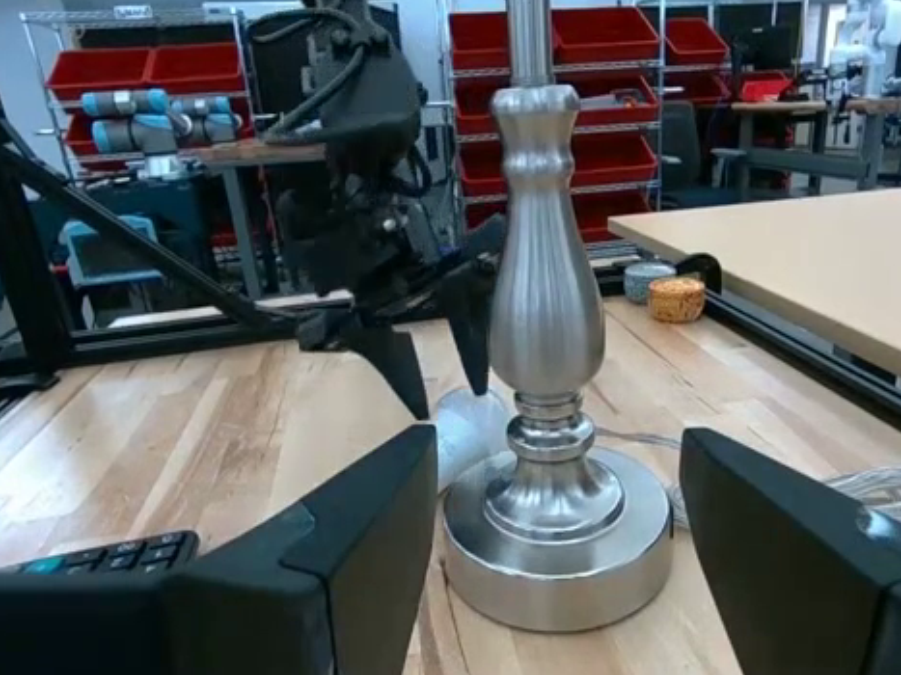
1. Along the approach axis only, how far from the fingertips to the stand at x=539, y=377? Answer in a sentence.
The stand at x=539, y=377 lies ahead of the gripper tips, along the gripper axis, by 17.3 cm.
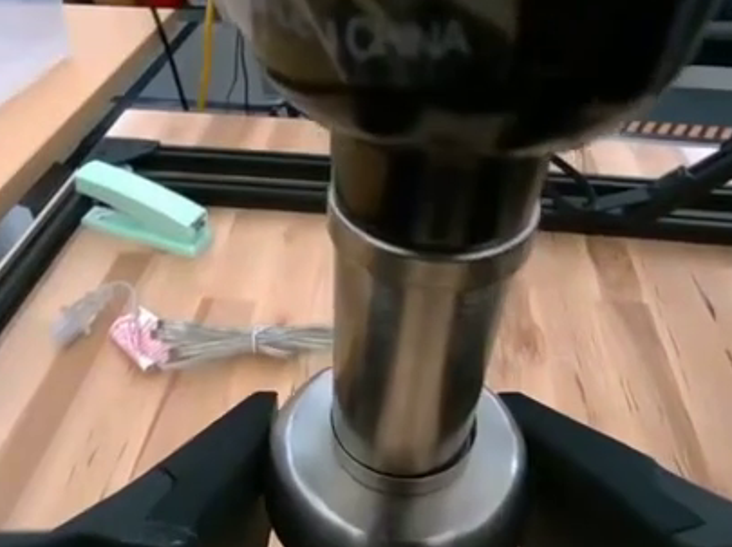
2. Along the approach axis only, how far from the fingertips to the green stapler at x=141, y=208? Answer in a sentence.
The green stapler at x=141, y=208 lies ahead of the gripper tips, along the gripper axis, by 33.6 cm.
